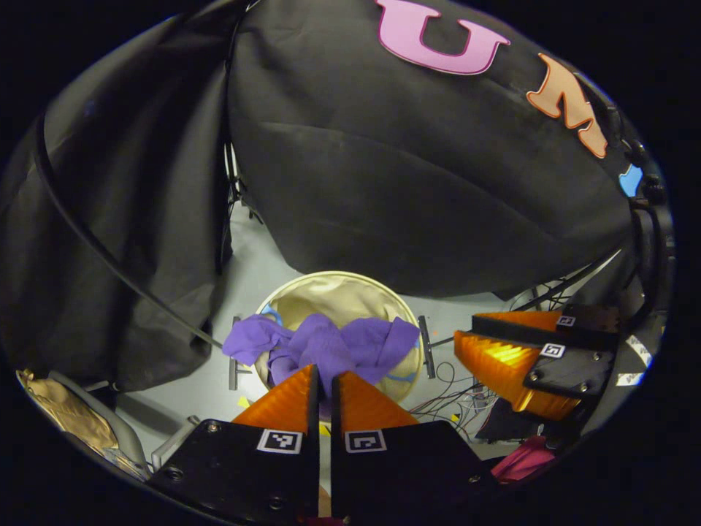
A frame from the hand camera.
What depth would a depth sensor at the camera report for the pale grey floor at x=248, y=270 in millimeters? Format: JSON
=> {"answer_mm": 739}
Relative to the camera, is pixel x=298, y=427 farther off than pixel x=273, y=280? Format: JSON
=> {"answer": false}
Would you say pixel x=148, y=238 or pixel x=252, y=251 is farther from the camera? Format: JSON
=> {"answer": "pixel x=252, y=251"}
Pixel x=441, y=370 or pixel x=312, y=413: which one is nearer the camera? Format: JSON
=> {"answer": "pixel x=312, y=413"}
